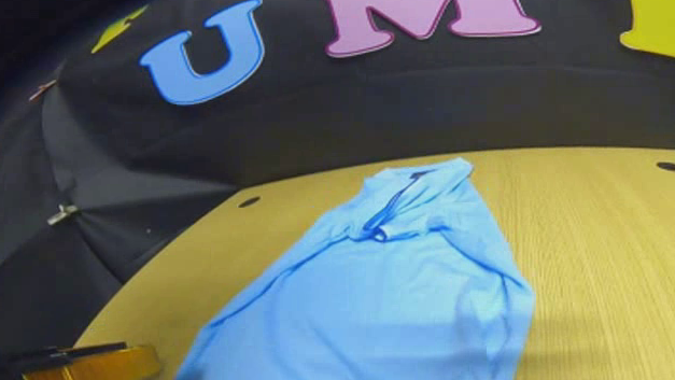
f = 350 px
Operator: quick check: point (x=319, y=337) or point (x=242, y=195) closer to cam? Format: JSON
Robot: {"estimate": "point (x=319, y=337)"}
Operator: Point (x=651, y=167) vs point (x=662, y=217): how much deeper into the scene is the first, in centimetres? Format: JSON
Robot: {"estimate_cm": 15.0}
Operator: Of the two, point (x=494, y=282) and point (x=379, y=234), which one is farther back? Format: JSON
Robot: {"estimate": "point (x=379, y=234)"}
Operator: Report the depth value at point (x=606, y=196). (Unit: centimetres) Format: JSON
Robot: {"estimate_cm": 38.6}
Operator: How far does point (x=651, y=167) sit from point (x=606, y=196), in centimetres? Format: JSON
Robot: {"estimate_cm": 20.6}
